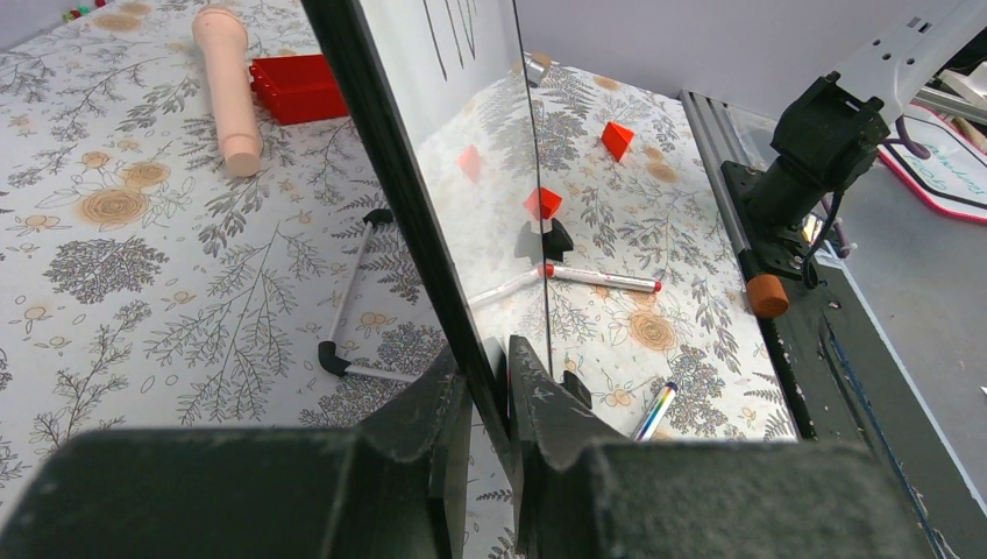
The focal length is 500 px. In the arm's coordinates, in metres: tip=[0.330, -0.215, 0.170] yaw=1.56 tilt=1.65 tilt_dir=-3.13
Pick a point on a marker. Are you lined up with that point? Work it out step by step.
Marker: pixel (669, 389)
Where the gripper would land if lowered straight down: (488, 347)
Offset right in the image ≈ 0.166 m
Offset up in the image ≈ 0.108 m (as if seen from straight overhead; perspective puts the point's pixel below the landing spot)
Image right, in the arm's axes = (cos(yaw), sin(yaw)) = (cos(1.56), sin(1.56)) = (0.011, 1.000)
Image up, in the arm's axes = (-sin(yaw), cos(yaw)) = (-1.000, 0.011)
Move = offset right × image right + offset up × image up = 0.166 × (0.011, 1.000) + 0.108 × (-1.000, 0.011) = (-0.106, 0.167) m
New position = tip + move = (0.330, -0.215) + (-0.106, 0.167) = (0.224, -0.048) m
Distance to move = √((-0.106)² + 0.167²) = 0.198 m
Lined up (within 0.02 m)? 0.198 ≥ 0.02, so no
